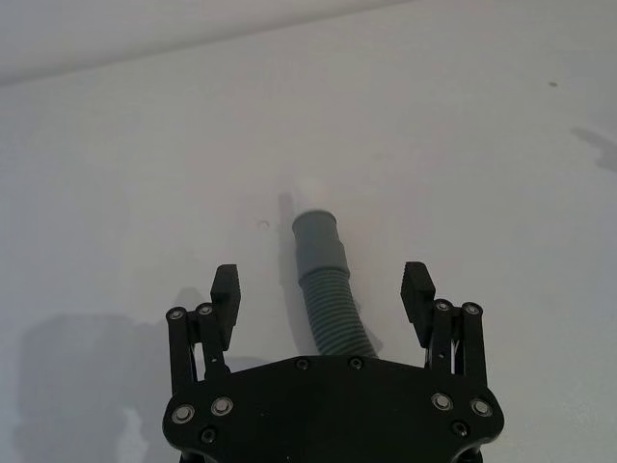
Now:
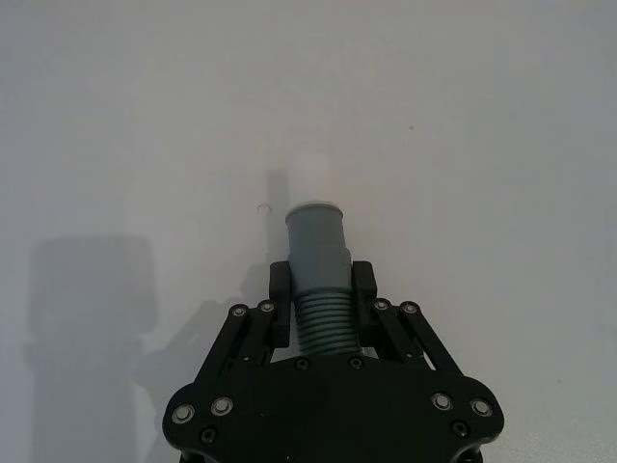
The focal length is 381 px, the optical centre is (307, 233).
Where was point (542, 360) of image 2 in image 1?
[492, 330]
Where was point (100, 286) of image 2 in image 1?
[135, 289]
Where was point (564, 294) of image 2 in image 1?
[508, 279]
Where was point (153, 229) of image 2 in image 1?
[176, 243]
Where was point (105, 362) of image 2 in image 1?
[141, 346]
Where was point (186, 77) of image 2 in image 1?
[198, 129]
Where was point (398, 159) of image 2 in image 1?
[369, 183]
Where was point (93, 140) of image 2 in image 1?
[125, 179]
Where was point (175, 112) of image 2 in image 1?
[190, 155]
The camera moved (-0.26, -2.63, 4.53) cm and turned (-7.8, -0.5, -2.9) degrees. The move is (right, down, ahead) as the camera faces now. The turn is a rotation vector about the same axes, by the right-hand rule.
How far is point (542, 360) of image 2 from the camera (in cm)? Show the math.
Same point in image 1: (492, 330)
Lens distortion: small
Corrected for the turn = (492, 330) rotated by (7.8, 0.5, 2.9) degrees = (487, 286)
Disparity in y = 286 - 360 = -74 px
Pixels from centre = 286 - 233 = 53 px
Depth = (focal length * move down - pixels from centre * move ahead) / disparity = (381 * (-2.63) - 53 * 4.53) / (-74) = (-1002.03 - 240.09) / (-74) = -1242.12 / (-74) = 16.8 cm
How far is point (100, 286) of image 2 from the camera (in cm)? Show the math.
Same point in image 1: (135, 289)
Lens distortion: small
Corrected for the turn = (135, 289) rotated by (7.8, 0.5, 2.9) degrees = (139, 228)
Disparity in y = 228 - 286 = -58 px
Pixels from centre = 228 - 233 = -5 px
Depth = (focal length * move down - pixels from centre * move ahead) / disparity = (381 * (-2.63) - (-5) * 4.53) / (-58) = (-1002.03 - (-22.65)) / (-58) = -979.38 / (-58) = 16.9 cm
